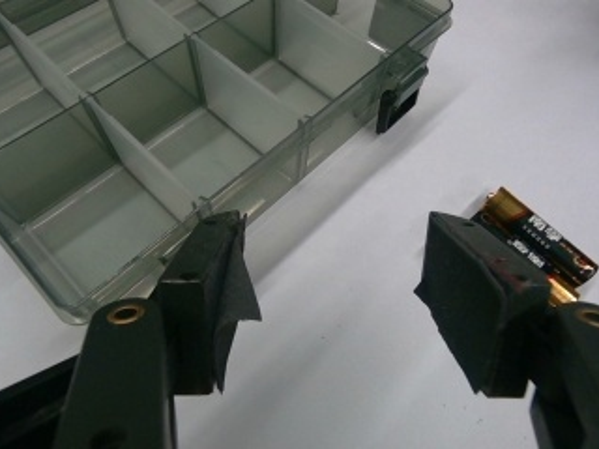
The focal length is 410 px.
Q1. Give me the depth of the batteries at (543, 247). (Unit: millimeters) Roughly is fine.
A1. 161 millimeters

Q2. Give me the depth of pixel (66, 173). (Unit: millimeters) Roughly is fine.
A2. 158 millimeters

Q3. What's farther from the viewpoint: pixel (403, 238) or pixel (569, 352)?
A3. pixel (403, 238)

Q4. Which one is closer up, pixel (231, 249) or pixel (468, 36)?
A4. pixel (231, 249)

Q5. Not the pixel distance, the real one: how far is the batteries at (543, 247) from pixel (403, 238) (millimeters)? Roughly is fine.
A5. 54 millimeters

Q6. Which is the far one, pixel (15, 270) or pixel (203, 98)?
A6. pixel (203, 98)

